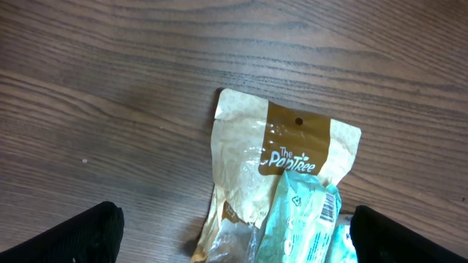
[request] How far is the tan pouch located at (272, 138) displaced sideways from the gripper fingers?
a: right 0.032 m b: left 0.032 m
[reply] a: right 0.032 m
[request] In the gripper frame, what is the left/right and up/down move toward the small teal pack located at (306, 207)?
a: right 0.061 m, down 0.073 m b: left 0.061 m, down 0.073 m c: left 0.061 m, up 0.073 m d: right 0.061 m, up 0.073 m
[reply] a: right 0.061 m, down 0.073 m
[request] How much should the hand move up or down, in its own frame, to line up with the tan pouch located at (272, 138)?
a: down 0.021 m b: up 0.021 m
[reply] a: down 0.021 m
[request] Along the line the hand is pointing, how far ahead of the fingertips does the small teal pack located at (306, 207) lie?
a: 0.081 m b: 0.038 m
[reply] a: 0.081 m
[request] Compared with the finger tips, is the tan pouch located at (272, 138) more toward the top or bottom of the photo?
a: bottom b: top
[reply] b: top
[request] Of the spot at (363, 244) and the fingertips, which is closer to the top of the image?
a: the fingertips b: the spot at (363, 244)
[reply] a: the fingertips
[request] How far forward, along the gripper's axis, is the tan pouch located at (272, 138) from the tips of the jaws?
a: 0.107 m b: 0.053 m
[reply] a: 0.107 m
